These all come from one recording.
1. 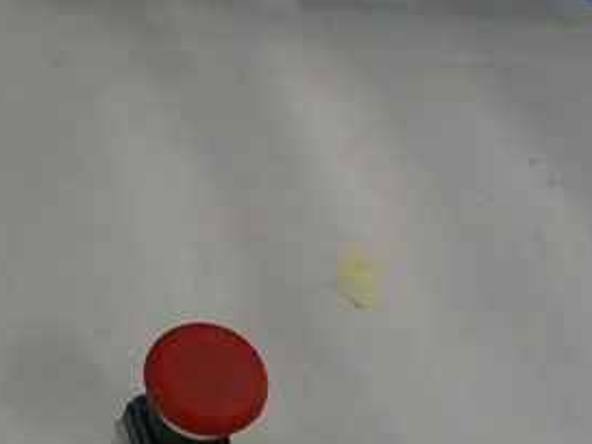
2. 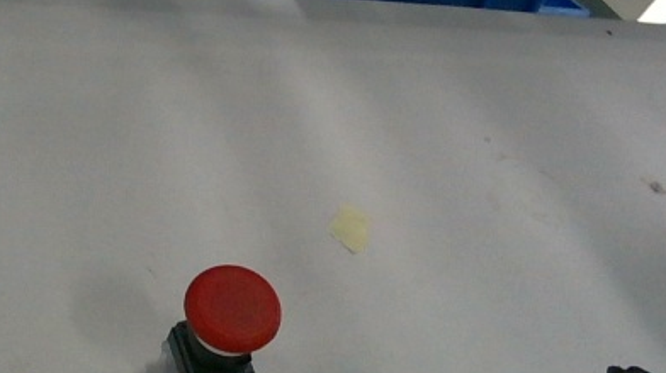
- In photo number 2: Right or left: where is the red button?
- Left.
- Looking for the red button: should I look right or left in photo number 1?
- Left.
